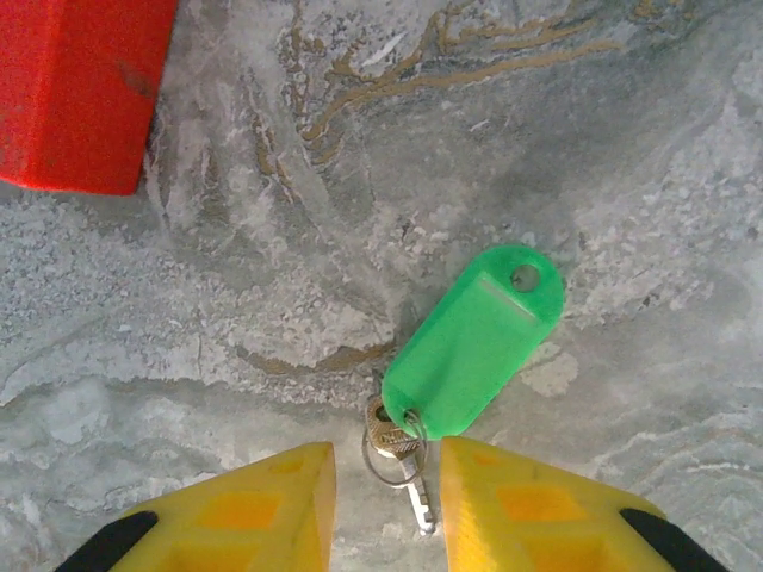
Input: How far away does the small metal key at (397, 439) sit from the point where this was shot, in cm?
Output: It's about 10.9 centimetres away.
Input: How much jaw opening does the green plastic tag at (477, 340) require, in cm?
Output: Somewhere near 2.2 centimetres.
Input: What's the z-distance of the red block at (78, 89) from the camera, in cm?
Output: The depth is 9.1 centimetres.
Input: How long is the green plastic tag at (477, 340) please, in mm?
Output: I'd guess 49 millimetres.
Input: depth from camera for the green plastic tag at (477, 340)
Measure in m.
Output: Depth: 0.099 metres.
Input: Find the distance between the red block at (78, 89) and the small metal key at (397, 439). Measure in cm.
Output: It comes to 9.9 centimetres.
